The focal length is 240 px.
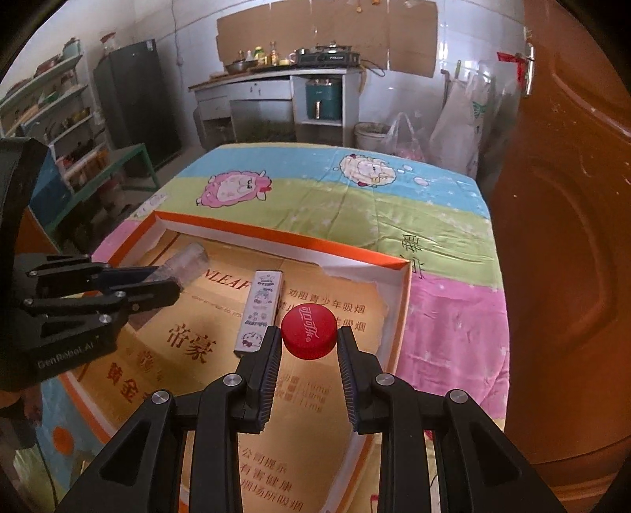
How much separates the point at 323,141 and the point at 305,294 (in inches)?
62.45

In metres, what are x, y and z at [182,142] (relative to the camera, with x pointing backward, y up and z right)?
(-2.262, 1.482, -1.489)

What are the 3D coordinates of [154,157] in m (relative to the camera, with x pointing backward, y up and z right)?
(-1.968, 1.183, -1.649)

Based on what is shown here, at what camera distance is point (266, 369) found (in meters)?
0.08

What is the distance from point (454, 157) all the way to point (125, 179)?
114.00 inches

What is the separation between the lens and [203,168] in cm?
39.9

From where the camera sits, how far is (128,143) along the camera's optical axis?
1615 millimetres

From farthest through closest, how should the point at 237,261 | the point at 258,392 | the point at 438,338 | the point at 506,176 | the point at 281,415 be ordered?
1. the point at 506,176
2. the point at 237,261
3. the point at 438,338
4. the point at 281,415
5. the point at 258,392

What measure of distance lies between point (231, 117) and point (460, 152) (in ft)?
4.95

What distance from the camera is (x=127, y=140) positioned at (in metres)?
1.60

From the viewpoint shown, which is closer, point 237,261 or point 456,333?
point 456,333

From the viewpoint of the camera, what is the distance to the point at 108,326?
84 millimetres

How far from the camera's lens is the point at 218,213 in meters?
0.29

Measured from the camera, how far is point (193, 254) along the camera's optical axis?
0.17 m

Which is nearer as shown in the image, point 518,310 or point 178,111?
point 518,310

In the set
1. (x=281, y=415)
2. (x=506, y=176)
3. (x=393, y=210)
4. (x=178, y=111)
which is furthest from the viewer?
(x=178, y=111)

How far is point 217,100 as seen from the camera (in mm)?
1356

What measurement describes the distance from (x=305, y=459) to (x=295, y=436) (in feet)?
0.06

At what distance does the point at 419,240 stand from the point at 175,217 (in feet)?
0.91

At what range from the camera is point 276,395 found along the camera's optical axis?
149mm

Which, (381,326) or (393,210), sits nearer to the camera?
(381,326)

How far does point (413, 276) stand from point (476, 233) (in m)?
0.12

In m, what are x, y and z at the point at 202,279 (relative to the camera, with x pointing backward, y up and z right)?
(-0.218, -0.009, -0.104)
